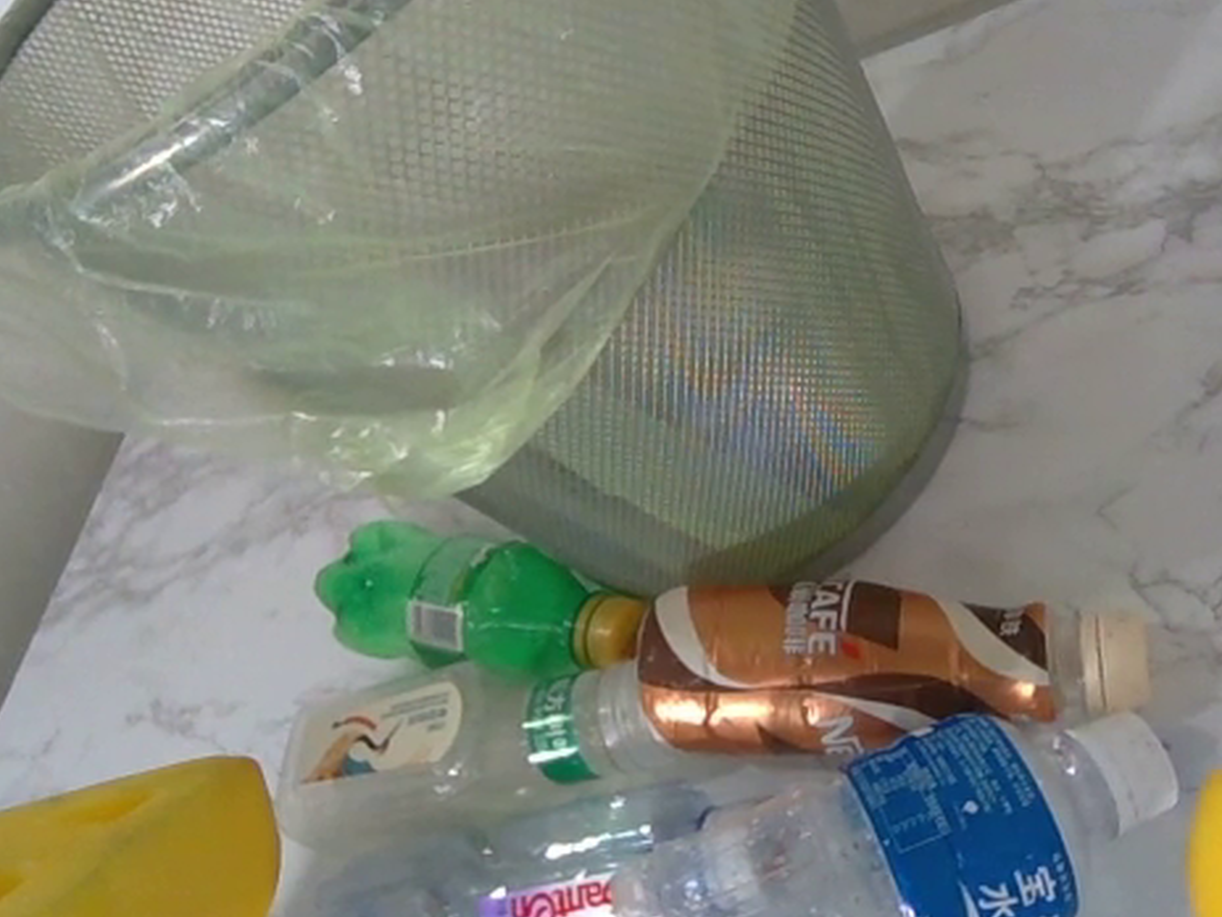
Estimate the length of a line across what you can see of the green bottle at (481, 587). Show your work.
Physical size: about 4.9 cm
Edges: (470, 656), (489, 539)
Size in pixels = sqrt((489 - 470)^2 + (656 - 539)^2) = 119 px
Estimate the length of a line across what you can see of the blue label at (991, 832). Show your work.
Physical size: about 4.4 cm
Edges: (894, 873), (1047, 809)
Size in pixels = sqrt((1047 - 894)^2 + (873 - 809)^2) = 166 px
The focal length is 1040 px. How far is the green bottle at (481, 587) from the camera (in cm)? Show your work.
Depth = focal length * physical size / size in pixels = 1040 * 4.9 / 119 = 42.8 cm
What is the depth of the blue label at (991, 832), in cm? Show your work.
Depth = focal length * physical size / size in pixels = 1040 * 4.4 / 166 = 27.6 cm
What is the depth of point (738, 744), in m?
0.345
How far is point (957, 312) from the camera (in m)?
0.430
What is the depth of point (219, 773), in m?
0.086
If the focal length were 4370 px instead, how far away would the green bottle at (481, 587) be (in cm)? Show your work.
Depth = focal length * physical size / size in pixels = 4370 * 4.9 / 119 = 179.9 cm
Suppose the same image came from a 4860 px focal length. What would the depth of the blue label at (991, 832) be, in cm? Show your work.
Depth = focal length * physical size / size in pixels = 4860 * 4.4 / 166 = 128.8 cm
